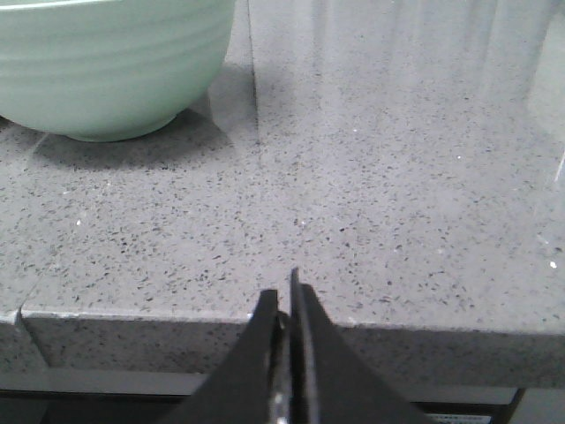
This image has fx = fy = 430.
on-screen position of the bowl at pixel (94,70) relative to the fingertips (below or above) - above
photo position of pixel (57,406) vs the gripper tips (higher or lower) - lower
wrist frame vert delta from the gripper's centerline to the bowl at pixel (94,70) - 5.5 centimetres up
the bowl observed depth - 22.2 centimetres
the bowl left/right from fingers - 9.8 centimetres left
